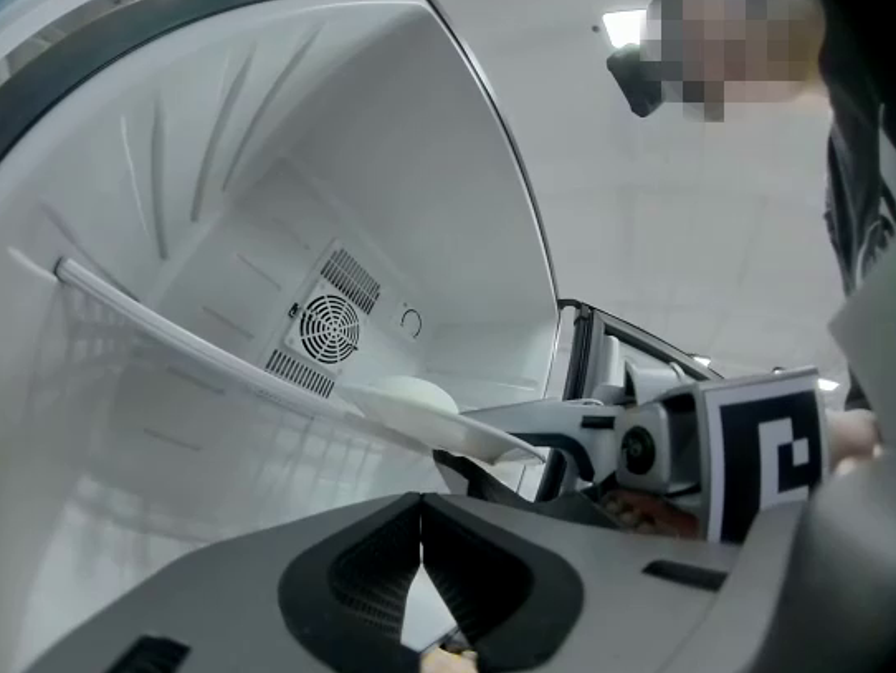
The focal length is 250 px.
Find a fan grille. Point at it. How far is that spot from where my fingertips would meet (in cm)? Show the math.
Where the fingertips would meet: at (428, 488), depth ~ 11.0 cm
Fan grille: at (329, 326), depth ~ 28.2 cm
Ahead = object depth - fingertip depth = 28.2 - 11.0 = 17.2 cm
Right of the fingertips ~ -10.4 cm
Down from the fingertips ~ -10.9 cm
Distance = sqrt(ahead**2 + right**2 + down**2) = sqrt(17.2**2 + (-10.4)**2 + (-10.9)**2) = 22.9 cm
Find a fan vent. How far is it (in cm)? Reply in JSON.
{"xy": [339, 270], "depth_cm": 28.8}
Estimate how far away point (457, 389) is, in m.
0.356
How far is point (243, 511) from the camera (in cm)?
22.5
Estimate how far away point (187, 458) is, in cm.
18.3
